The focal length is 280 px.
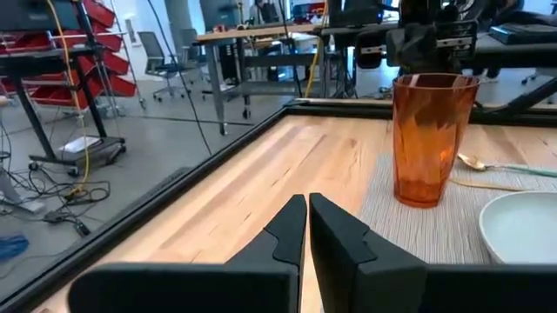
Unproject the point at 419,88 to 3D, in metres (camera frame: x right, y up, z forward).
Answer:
(0.150, 0.077, 0.303)

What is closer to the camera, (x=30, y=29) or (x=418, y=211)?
(x=418, y=211)

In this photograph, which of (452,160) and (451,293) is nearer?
(451,293)

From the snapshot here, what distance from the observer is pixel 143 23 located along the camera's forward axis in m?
4.291

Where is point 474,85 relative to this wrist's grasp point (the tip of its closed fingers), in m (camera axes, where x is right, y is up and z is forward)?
(0.196, 0.098, 0.188)

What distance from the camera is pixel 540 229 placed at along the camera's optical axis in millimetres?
314

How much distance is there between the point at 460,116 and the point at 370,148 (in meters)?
0.248

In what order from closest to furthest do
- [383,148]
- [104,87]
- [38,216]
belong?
1. [383,148]
2. [38,216]
3. [104,87]

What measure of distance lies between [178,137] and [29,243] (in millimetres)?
1655

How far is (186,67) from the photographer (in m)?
4.295

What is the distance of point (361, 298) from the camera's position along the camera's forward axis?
0.180 feet

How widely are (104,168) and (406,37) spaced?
2799mm

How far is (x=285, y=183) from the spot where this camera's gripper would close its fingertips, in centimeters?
35.2

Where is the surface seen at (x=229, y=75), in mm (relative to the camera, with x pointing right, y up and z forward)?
(-647, 1058, 3531)

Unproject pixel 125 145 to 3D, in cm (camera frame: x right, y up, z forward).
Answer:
(-164.9, 14.8, 297.9)

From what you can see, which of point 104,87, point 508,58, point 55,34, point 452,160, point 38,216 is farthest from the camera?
point 104,87

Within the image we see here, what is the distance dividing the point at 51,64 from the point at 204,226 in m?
2.684

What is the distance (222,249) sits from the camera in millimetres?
337

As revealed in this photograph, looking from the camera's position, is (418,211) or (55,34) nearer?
(418,211)

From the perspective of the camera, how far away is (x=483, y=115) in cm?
61.8

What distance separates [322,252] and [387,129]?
607mm

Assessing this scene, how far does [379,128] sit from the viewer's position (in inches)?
25.41

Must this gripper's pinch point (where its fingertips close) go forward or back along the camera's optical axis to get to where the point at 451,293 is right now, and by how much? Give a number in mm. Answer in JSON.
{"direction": "back", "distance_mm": 75}

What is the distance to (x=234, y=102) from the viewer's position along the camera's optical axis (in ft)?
13.251

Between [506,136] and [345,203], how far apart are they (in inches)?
15.91

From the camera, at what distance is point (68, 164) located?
245.5 centimetres

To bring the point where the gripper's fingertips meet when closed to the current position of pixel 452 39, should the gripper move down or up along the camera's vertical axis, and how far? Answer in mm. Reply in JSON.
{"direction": "up", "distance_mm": 208}
